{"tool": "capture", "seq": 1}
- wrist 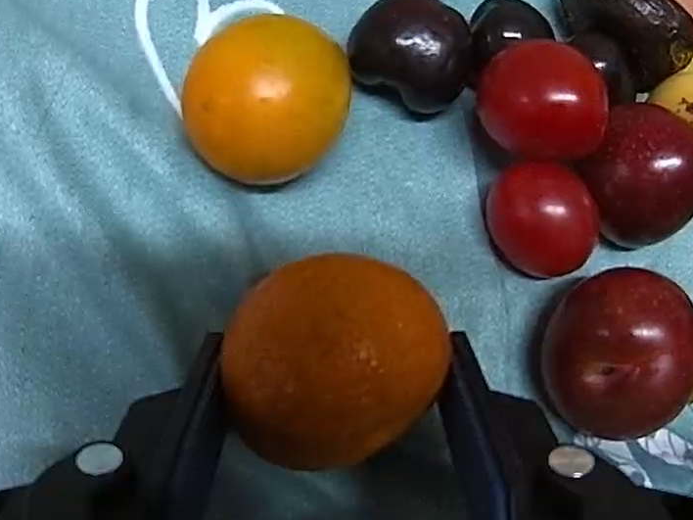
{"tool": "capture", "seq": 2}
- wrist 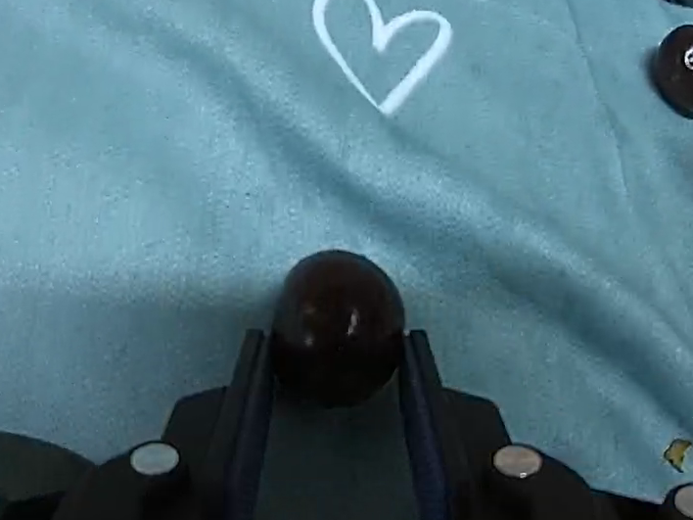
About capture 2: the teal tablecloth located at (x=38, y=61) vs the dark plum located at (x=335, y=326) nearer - the dark plum
